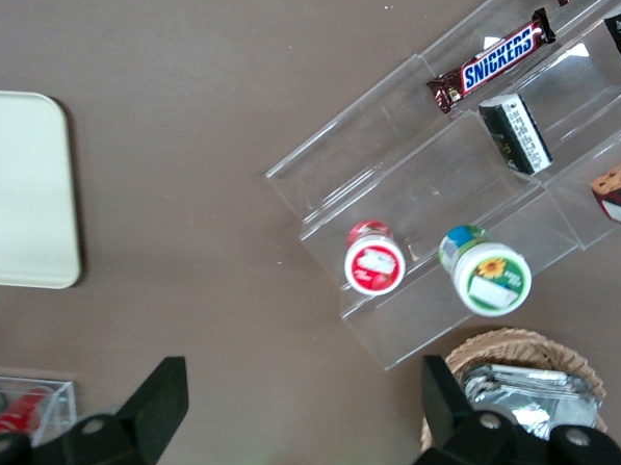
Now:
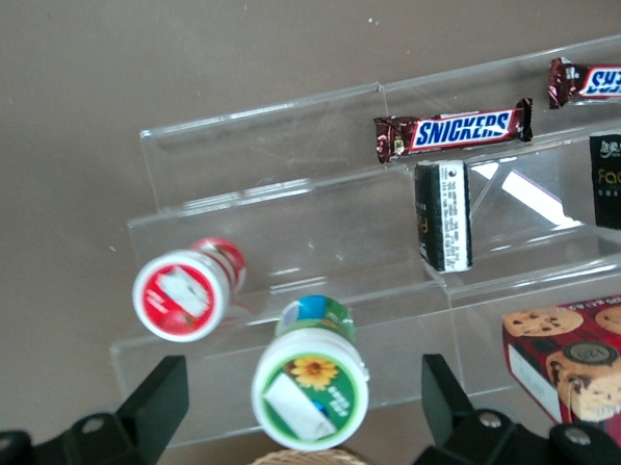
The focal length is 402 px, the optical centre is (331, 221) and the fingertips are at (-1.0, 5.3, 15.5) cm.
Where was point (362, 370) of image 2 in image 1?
[519, 255]
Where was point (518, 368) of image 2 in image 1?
[615, 213]
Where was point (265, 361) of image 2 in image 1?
[460, 275]
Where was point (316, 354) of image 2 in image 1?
[488, 258]
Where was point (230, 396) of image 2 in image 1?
[426, 314]
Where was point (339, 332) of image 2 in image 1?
[491, 241]
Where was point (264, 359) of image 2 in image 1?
[459, 274]
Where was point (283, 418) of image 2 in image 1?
[485, 301]
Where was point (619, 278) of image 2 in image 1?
out of view
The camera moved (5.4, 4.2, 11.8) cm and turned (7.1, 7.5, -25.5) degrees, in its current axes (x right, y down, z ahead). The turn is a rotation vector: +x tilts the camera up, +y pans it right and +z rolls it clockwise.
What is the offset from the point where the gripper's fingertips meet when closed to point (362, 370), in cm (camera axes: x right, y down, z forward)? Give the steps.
Match in image 1: (519, 255)
Lens distortion: small
With the camera's turn undone = (519, 255) rotated by (-7.1, -7.5, 25.5) degrees = (422, 367)
Disparity in x = 422 - 362 = 60 px
Pixels from centre = 422 - 331 = 91 px
Depth = (focal length * move right - pixels from centre * move ahead) / disparity = (402 * 5.4 - 91 * 11.8) / 60 = (2170.8 - 1073.8) / 60 = 1097 / 60 = 18.3 cm
Right of the camera = (x - centre x) * depth / focal length = (362 - 331) * 18.3 / 402 = 1.4 cm
Down from the camera = (y - centre y) * depth / focal length = (370 - 221) * 18.3 / 402 = 6.8 cm
From the fingertips = (right, down, depth) - fingertips = (1.4, 6.8, 18.3) - (-1.0, 5.3, 15.5) = (2.4, 1.5, 2.8) cm
If I closed now, would that point be between the fingertips? no
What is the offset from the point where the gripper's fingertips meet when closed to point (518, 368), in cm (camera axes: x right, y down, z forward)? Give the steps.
Match in image 1: (615, 213)
Lens distortion: small
With the camera's turn undone = (615, 213) rotated by (-7.1, -7.5, 25.5) degrees = (516, 366)
Disparity in x = 516 - 518 = -2 px, too small to triangulate
Depth by eye ≈ 24.3 cm
Right of the camera = (x - centre x) * depth / focal length = (518 - 331) * 24.3 / 402 = 11.3 cm
Down from the camera = (y - centre y) * depth / focal length = (368 - 221) * 24.3 / 402 = 8.9 cm
From the fingertips = (right, down, depth) - fingertips = (11.3, 8.9, 24.3) - (-1.0, 5.3, 15.5) = (12.3, 3.6, 8.8) cm
If I closed now, would that point be between the fingertips? no
